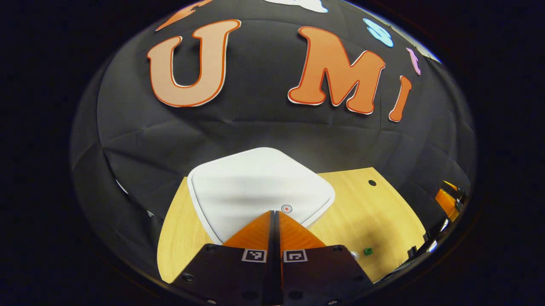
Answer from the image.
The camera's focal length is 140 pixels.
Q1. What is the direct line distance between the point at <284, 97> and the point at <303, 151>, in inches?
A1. 9.2 inches

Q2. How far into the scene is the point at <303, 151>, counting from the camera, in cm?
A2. 49.1 centimeters

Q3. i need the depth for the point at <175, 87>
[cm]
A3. 27.1 centimeters

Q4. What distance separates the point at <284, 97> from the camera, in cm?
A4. 34.7 centimeters

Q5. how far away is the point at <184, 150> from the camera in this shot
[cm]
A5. 42.4 centimeters

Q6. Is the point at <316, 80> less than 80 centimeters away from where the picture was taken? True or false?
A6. True

